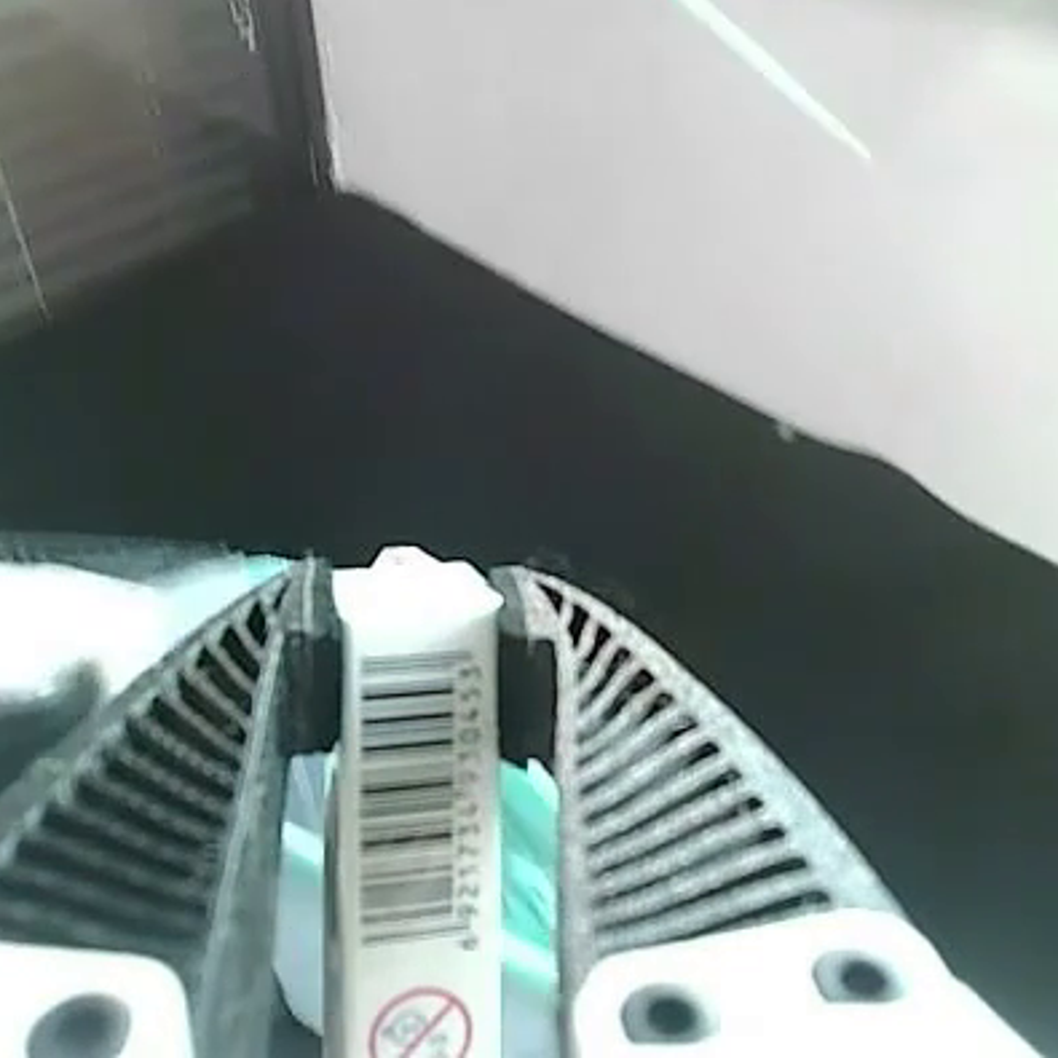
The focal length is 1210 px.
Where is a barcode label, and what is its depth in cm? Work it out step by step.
Pixel: (405, 810)
Edge pixels: (415, 654), (415, 938)
Span in the image = 938 - 654 = 284 px
Physical span ≈ 3.0 cm
Distance from the camera = focal length × physical span / span in the image = 1210 × 3.0 / 284 = 12.8 cm
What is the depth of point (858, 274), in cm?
45.0
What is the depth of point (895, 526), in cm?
51.9
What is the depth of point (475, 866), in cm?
12.7
